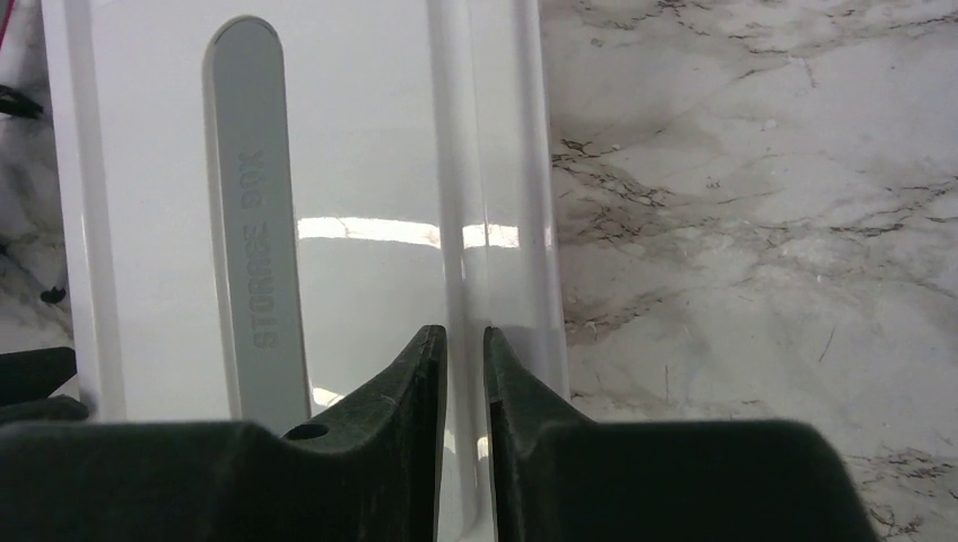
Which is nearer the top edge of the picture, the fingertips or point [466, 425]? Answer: The fingertips are closer to the top edge than point [466, 425].
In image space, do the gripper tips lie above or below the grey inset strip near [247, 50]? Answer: The gripper tips appear below the grey inset strip near [247, 50] in the photo.
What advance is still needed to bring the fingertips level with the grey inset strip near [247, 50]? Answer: The axial distance from the jaws to the grey inset strip near [247, 50] is 9.5 cm.
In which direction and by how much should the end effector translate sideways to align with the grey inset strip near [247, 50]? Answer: Taken left-right from the claw, the grey inset strip near [247, 50] is located 8.0 cm left.
